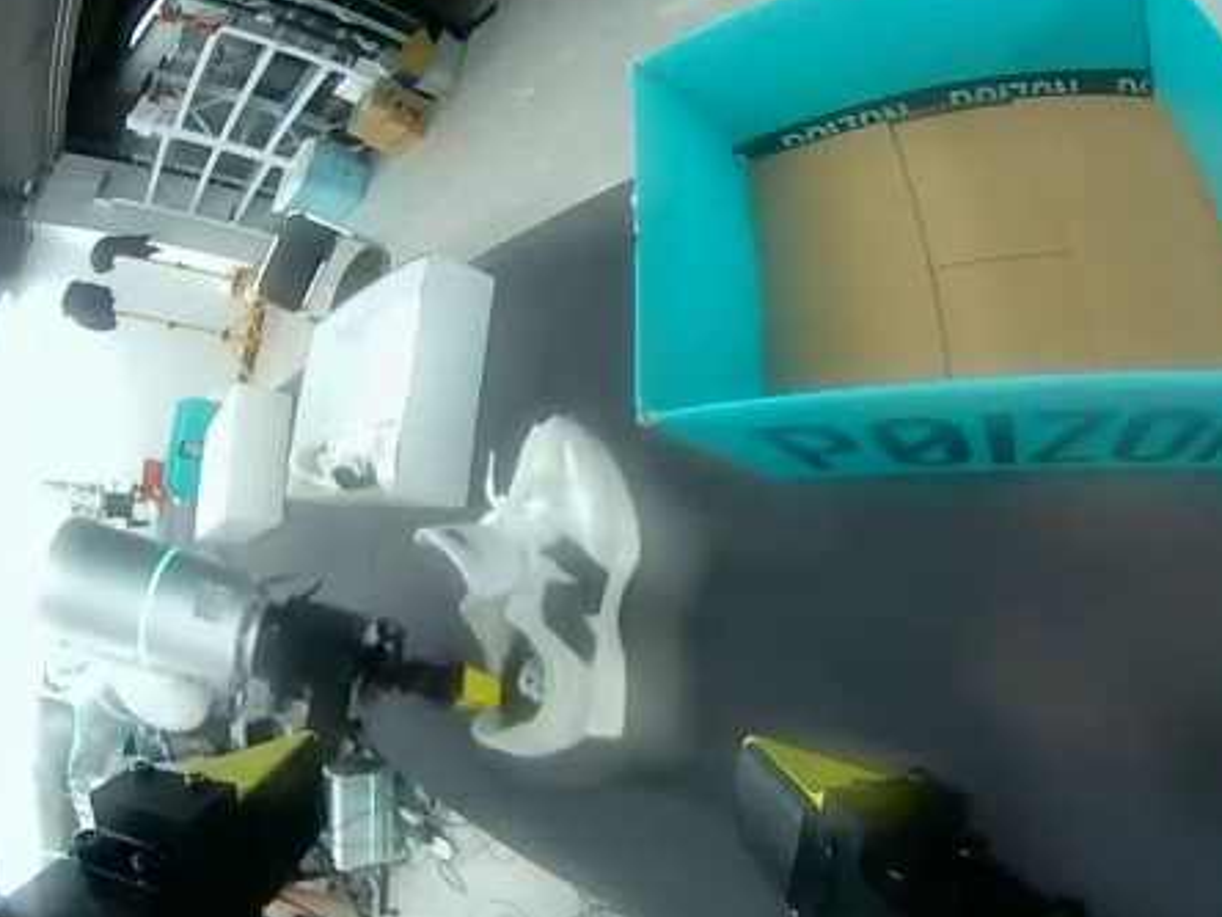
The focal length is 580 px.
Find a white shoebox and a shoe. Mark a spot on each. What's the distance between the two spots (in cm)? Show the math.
White shoebox: pixel (425, 315), depth ≈ 60.8 cm
Shoe: pixel (546, 563), depth ≈ 45.0 cm
Gap across the image ≈ 29.6 cm
Depth gap = 60.8 − 45.0 = 15.8 cm
Distance = √(gap across the image² + depth gap²) = √(29.6² + 15.8²) = 33.6 cm
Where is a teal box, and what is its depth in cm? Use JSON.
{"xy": [736, 103], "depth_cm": 33.6}
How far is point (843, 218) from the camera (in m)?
0.345
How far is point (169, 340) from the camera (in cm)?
370.3
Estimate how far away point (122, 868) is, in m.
0.056
